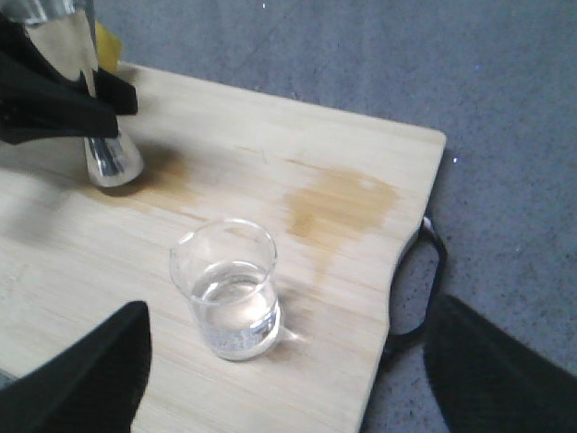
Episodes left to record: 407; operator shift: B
How far does the spot at pixel 103,267 lie from the point of view of this shot? I need it in meters.
0.283

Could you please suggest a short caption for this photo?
Clear glass on a wooden board

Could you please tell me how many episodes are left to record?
There are 407 episodes left to record.

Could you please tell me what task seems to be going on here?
A gripper seems to be handling a shiny, clear or metallic item above a wooden board, perhaps to pour or place it.

Give me the range from the camera to the brown stain at pixel 342,203. I need it in meters.
0.309

how far away is the spot at pixel 339,351 from the spot at pixel 393,85
I need it in meters.
0.287

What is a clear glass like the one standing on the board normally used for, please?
Holding drinks

Is the spot at pixel 558,76 in front of the spot at pixel 119,95, as seen from the camera? True or false?
False

